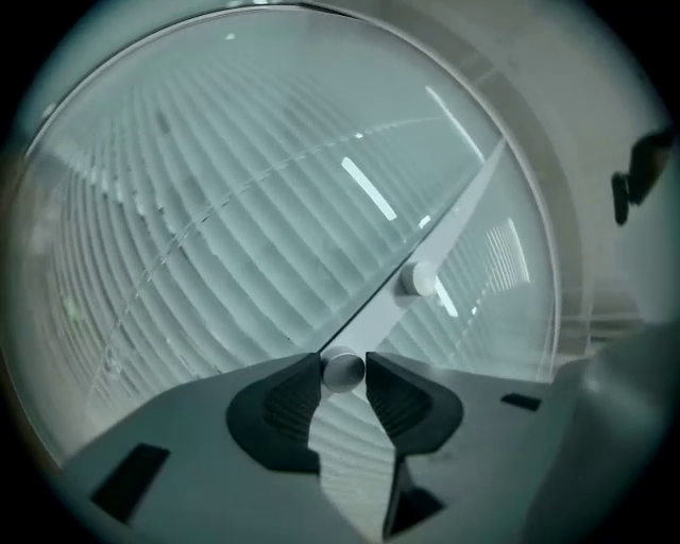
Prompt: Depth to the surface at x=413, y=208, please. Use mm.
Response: 186 millimeters.

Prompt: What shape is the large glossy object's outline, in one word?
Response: Round

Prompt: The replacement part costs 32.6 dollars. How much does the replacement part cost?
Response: 32.6 dollars

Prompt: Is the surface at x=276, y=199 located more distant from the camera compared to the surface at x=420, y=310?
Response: No.

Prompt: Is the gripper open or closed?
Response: The gripper is partly open, with a gap between its two jaws.

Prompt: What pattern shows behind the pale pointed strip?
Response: Curved parallel stripes

